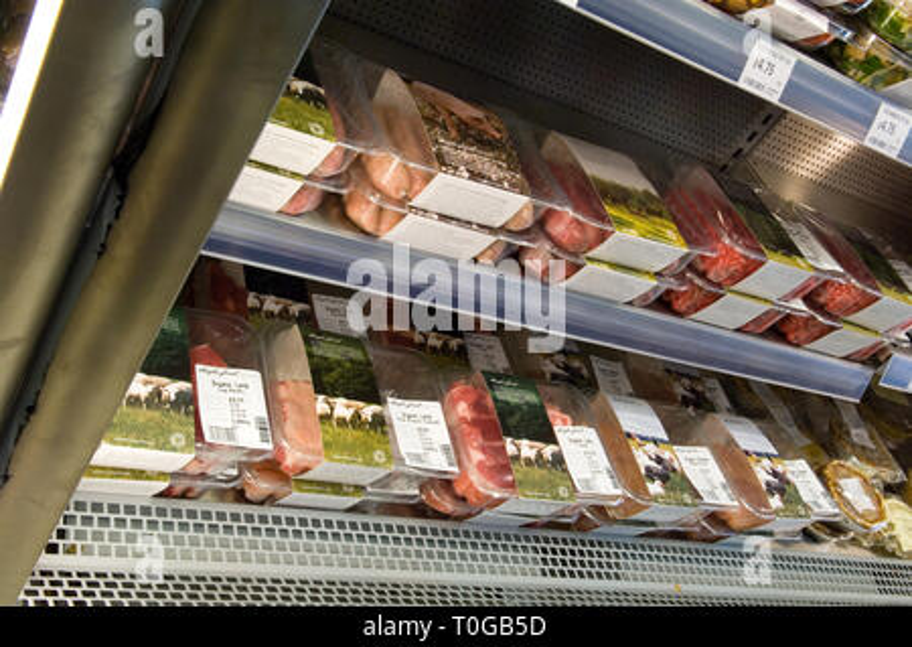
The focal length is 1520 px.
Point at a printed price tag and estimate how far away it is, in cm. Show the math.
Pixel: (232, 406)
Edge pixels: (205, 366), (266, 449)
Size in pixels = √((266 − 205)² + (449 − 366)²) = 103 px
Physical size ≈ 11.5 cm
Depth = focal length × physical size ÷ size in pixels = 1520 × 11.5 ÷ 103 = 169.7 cm
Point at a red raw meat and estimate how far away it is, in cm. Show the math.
Pixel: (477, 445)
Edge pixels: (463, 382), (491, 504)
Size in pixels = √((491 − 463)² + (504 − 382)²) = 125 px
Physical size ≈ 15.4 cm
Depth = focal length × physical size ÷ size in pixels = 1520 × 15.4 ÷ 125 = 187.3 cm
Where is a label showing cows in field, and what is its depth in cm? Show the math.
Pixel: (155, 408)
Edge pixels: (136, 469), (183, 311)
Size in pixels = √((183 − 136)² + (469 − 311)²) = 165 px
Physical size ≈ 17.7 cm
Depth = focal length × physical size ÷ size in pixels = 1520 × 17.7 ÷ 165 = 163.1 cm
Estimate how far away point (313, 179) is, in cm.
164.3
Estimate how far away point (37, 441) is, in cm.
136.8
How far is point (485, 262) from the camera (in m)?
1.78
